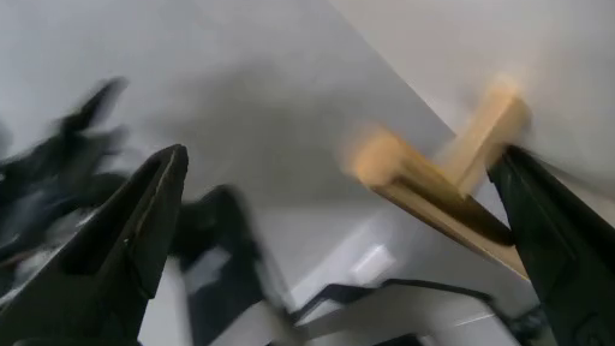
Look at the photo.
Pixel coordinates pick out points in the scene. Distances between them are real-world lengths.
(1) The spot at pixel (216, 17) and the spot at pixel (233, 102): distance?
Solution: ~13.9 cm.
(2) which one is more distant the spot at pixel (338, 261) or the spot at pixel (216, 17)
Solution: The spot at pixel (338, 261).
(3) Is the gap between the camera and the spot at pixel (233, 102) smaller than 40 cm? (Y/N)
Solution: N.
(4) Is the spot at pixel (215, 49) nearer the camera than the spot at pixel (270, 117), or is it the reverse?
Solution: The spot at pixel (215, 49).
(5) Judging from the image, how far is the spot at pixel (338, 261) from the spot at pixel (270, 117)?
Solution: ~43.6 cm.
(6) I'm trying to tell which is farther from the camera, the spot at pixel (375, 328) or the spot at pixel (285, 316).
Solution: The spot at pixel (375, 328).
